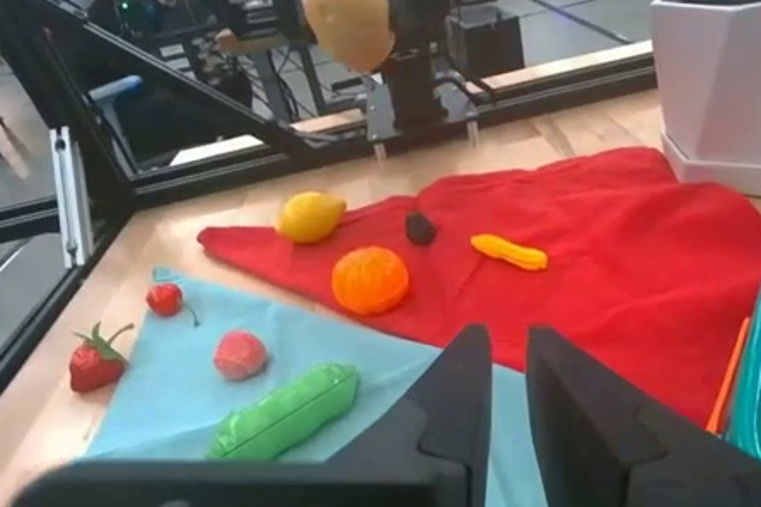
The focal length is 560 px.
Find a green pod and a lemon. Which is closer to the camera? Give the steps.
Green pod: pixel (275, 424), depth ≈ 29.2 cm
Lemon: pixel (313, 210), depth ≈ 47.1 cm
Comparison: 29.2 < 47.1
Closer: green pod
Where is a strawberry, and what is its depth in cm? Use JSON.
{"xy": [98, 364], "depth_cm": 37.2}
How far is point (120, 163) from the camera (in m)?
0.629
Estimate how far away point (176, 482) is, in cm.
3.5
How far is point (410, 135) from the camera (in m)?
0.617
